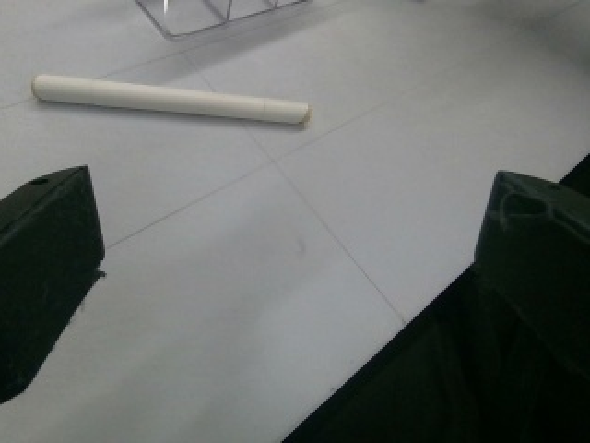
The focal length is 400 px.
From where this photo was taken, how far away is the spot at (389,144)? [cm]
Roughly 25 cm.

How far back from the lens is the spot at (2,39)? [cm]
Close to 20 cm.

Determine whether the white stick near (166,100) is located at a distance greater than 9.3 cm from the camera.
Yep.

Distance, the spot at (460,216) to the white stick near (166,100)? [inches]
roughly 7 in

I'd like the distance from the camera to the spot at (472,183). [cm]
Maybe 26 cm.

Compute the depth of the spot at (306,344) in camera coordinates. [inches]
The depth is 7 in.

